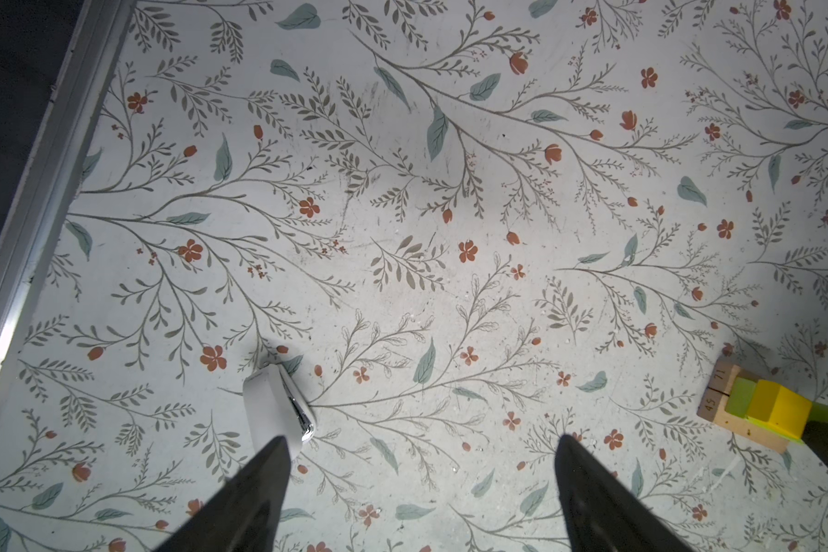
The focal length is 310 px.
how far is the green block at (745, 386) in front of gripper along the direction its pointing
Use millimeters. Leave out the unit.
125
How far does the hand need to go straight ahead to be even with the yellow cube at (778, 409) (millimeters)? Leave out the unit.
102
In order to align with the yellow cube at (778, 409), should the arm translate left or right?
right
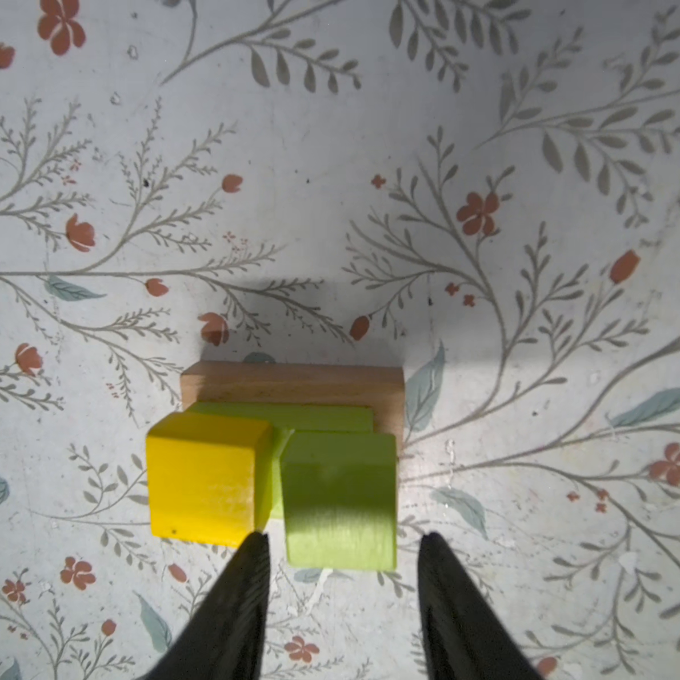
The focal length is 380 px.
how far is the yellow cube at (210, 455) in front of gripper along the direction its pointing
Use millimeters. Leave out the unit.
14
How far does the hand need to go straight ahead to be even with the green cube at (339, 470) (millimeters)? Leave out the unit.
10
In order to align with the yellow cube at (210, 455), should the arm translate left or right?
left
